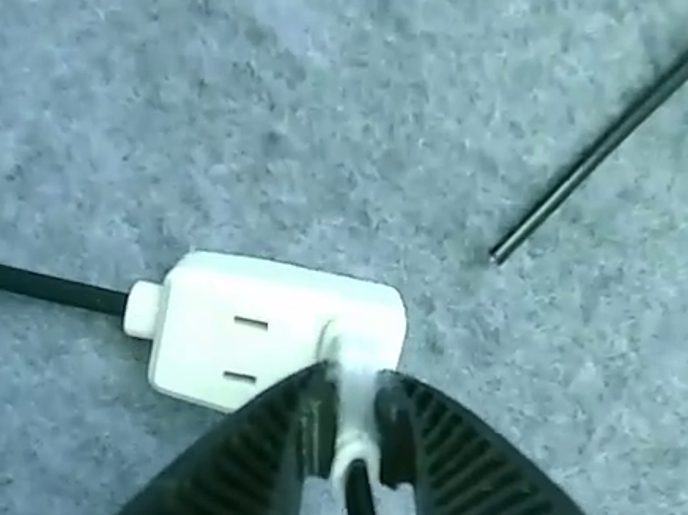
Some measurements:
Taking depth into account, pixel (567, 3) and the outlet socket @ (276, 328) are 85 mm apart.
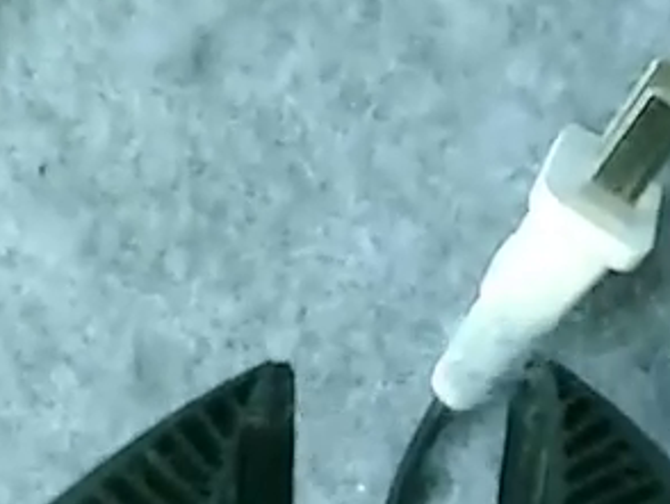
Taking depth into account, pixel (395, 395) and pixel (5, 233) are 69 mm apart.
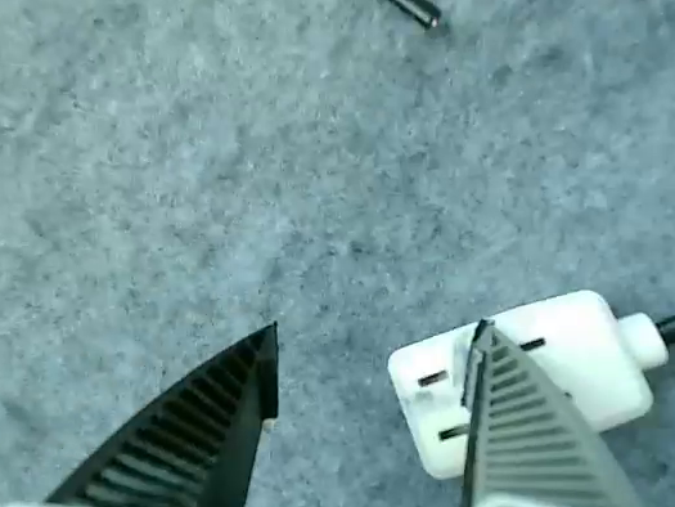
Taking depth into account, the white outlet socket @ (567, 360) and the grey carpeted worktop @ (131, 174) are 108 mm apart.
